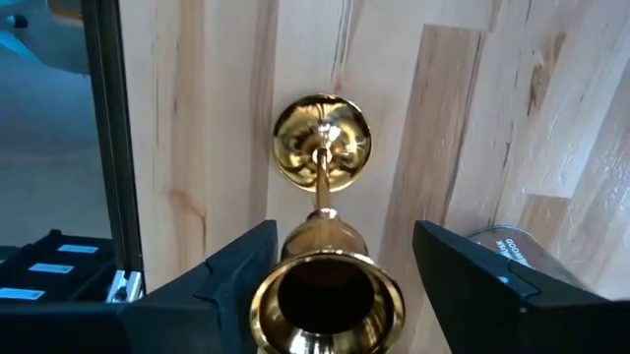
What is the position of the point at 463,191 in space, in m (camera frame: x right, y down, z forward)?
(0.102, 0.010, 0.229)

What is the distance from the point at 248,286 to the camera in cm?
7.4

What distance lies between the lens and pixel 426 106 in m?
0.21

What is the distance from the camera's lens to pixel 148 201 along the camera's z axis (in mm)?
231

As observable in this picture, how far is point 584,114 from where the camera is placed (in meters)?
0.21

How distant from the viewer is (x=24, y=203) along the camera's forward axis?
108.1cm

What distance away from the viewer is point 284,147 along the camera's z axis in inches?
8.27

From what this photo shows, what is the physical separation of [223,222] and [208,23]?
0.14m

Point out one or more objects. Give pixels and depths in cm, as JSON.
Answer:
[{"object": "gold candle stick holder", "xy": [323, 221], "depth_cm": 8.0}]

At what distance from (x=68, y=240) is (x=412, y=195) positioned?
463mm

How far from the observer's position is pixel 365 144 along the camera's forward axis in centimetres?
21.3

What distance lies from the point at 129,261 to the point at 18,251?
0.927 ft

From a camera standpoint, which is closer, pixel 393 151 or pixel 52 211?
pixel 393 151

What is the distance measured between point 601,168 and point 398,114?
0.499 feet

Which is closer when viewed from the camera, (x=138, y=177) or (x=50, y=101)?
(x=138, y=177)

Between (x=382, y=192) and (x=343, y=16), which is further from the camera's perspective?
(x=382, y=192)

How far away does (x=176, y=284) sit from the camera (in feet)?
0.21

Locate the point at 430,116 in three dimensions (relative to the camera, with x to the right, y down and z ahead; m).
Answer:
(0.073, -0.040, 0.211)
